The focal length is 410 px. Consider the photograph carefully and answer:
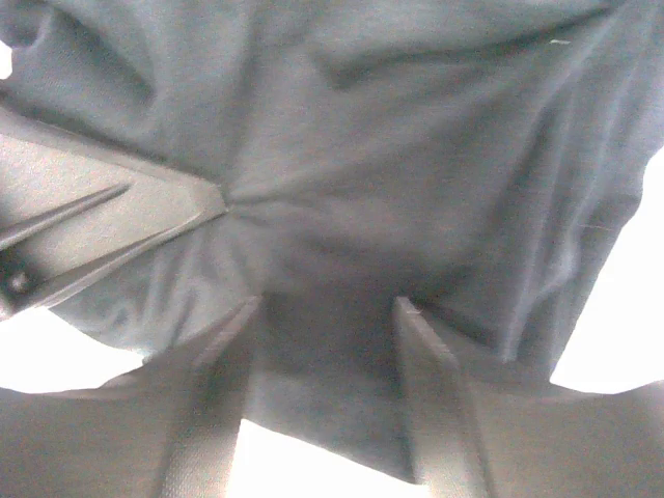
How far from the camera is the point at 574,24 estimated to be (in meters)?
0.114

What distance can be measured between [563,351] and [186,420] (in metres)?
0.122

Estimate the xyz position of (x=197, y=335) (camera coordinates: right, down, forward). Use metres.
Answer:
(-0.035, 0.021, 0.106)

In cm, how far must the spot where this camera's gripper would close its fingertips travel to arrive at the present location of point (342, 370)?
2.5

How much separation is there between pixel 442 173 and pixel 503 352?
2.42 inches

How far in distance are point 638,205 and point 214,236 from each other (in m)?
0.141

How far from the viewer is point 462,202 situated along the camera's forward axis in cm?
12.9

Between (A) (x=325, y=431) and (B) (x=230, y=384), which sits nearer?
(B) (x=230, y=384)

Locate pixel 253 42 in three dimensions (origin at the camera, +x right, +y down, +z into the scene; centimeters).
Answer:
(-2.6, -7.1, 13.5)

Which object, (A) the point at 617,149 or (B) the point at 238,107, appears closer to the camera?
(A) the point at 617,149

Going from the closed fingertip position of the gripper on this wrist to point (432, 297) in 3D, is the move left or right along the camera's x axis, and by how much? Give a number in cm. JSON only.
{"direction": "right", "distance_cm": 3.5}

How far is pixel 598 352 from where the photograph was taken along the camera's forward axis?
0.134m

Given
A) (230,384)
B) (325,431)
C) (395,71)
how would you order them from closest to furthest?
(230,384), (395,71), (325,431)

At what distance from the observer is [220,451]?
0.304 feet

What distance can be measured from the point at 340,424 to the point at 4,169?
0.138 metres

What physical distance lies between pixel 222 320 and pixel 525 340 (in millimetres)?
100

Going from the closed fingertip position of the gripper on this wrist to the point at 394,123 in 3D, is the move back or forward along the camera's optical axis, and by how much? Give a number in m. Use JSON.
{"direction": "back", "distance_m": 0.018}

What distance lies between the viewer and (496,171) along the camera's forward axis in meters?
0.126

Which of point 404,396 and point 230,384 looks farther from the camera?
point 404,396

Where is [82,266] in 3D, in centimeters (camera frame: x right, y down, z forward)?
(-8.6, 0.4, 13.9)

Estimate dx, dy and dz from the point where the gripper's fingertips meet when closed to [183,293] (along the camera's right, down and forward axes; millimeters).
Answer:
(-57, -4, 10)

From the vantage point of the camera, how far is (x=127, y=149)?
0.512 ft

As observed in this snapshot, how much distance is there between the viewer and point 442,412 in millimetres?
82

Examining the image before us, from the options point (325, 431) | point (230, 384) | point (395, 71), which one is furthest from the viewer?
point (325, 431)

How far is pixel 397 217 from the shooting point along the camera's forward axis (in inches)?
5.25

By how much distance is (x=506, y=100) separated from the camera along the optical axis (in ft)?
0.401

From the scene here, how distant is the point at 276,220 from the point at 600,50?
0.363 feet
